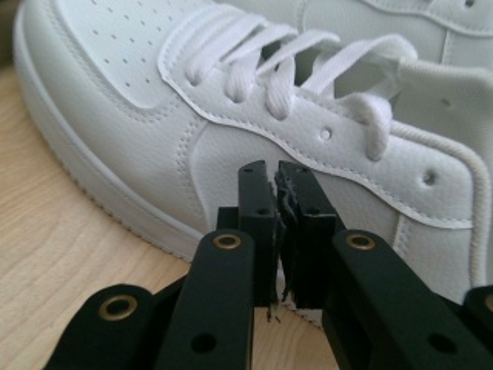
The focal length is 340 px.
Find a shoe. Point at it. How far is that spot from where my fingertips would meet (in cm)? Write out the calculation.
Where the fingertips would meet: pixel (267, 207), depth ≈ 11.4 cm
Shoe: pixel (162, 107), depth ≈ 12.2 cm
Forward = object depth − fingertip depth = 12.2 − 11.4 = 0.8 cm
Right of the fingertips ≈ -3.8 cm
Down from the fingertips ≈ -3.6 cm
Straight-line distance = √(forward² + right² + down²) = √(0.8² + (-3.8)² + (-3.6)²) = 5.3 cm
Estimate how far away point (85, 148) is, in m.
0.132
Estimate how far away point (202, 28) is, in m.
0.132
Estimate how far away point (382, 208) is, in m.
0.104
